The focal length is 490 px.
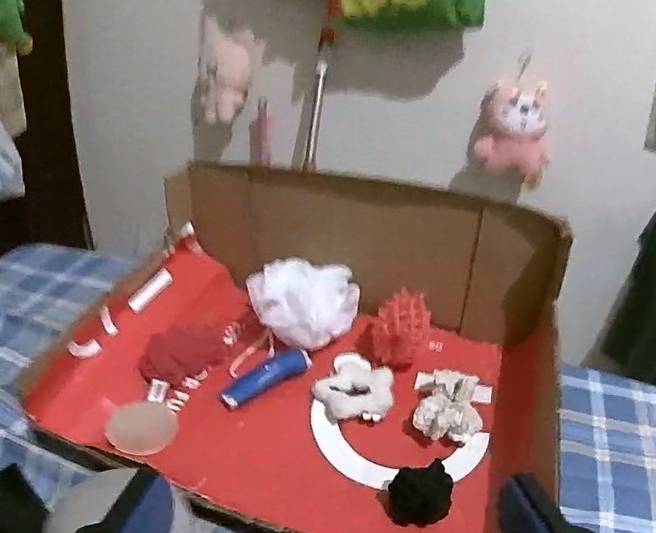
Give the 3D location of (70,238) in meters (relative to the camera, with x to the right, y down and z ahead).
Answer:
(-0.946, -0.134, 1.650)

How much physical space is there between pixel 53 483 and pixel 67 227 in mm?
1567

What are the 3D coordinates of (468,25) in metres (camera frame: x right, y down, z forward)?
(0.292, -0.528, 0.940)

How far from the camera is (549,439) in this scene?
0.263m

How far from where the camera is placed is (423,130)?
1.214m

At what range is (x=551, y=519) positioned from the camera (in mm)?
82

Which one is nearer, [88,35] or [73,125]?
[88,35]

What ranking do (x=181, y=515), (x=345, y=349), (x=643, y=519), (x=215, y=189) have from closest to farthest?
1. (x=181, y=515)
2. (x=643, y=519)
3. (x=345, y=349)
4. (x=215, y=189)

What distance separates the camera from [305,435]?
342 mm

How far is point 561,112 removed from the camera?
42.02 inches

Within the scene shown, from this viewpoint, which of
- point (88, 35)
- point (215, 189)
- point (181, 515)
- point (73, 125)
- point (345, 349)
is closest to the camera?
point (181, 515)

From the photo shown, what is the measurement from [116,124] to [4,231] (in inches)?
19.95

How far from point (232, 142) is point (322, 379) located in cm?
114.4

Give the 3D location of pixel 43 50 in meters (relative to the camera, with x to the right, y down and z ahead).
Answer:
(-0.921, -0.752, 1.321)

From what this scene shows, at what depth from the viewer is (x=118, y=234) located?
68.00 inches

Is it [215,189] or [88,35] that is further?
[88,35]

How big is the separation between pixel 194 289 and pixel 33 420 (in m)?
0.209

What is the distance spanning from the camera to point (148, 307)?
43.1cm

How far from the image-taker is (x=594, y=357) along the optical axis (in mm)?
1314

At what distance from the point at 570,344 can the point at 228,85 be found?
47.36 inches

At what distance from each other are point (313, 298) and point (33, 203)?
1.446 metres

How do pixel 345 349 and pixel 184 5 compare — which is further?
pixel 184 5

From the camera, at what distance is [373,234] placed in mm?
442
